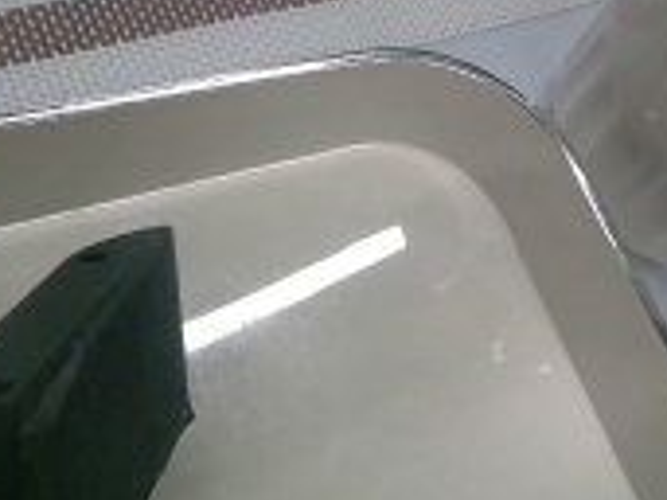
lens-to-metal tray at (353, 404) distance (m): 0.139
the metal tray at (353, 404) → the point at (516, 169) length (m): 0.050
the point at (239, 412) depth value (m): 0.135
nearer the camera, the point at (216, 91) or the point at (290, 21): point at (216, 91)
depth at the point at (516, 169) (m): 0.148
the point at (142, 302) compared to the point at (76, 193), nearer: point at (142, 302)
